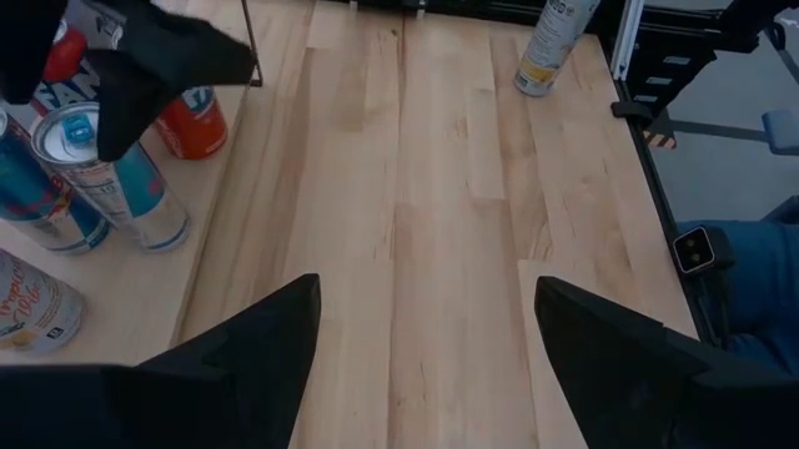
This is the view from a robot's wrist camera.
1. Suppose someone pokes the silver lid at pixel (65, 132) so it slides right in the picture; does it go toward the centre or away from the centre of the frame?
Toward the centre.
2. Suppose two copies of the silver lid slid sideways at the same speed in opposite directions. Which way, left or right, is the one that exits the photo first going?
Left.
